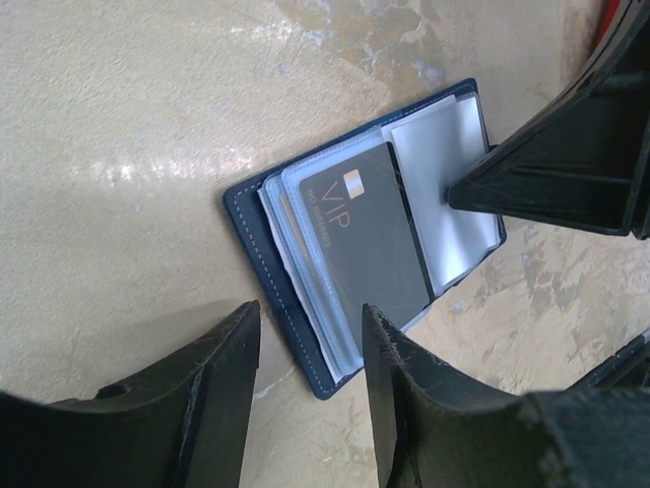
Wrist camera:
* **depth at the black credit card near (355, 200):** 7.1in.
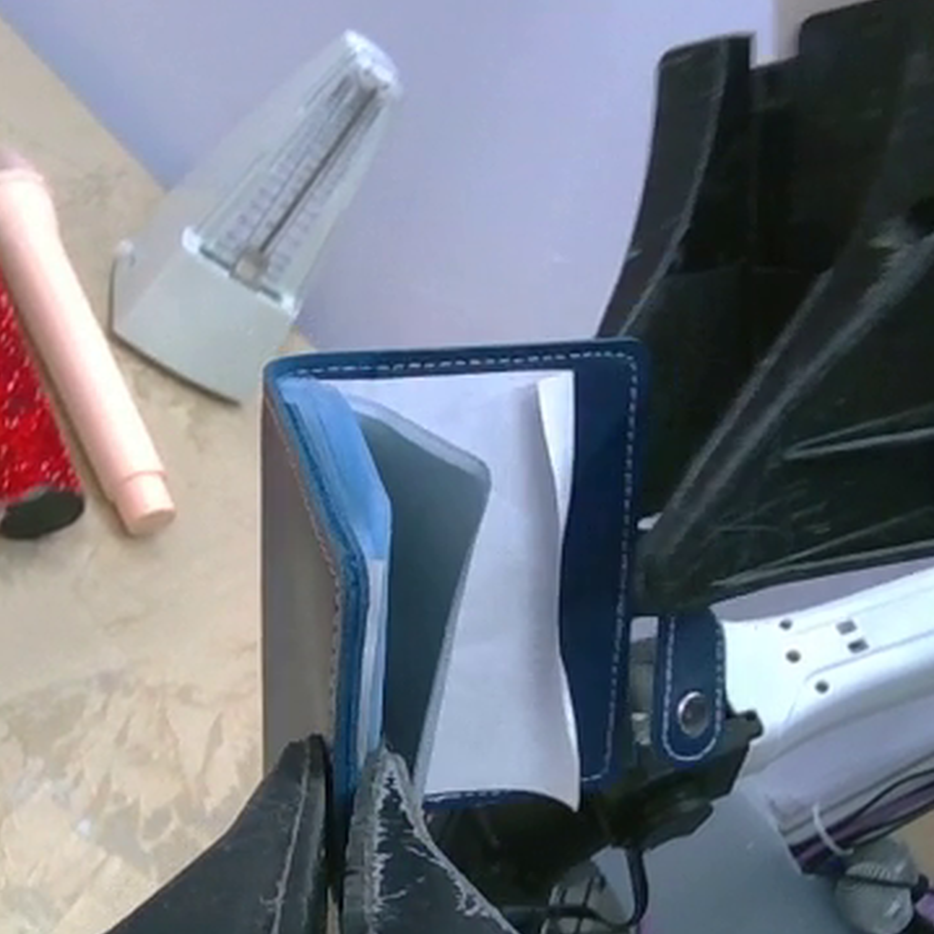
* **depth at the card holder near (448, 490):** 7.5in.
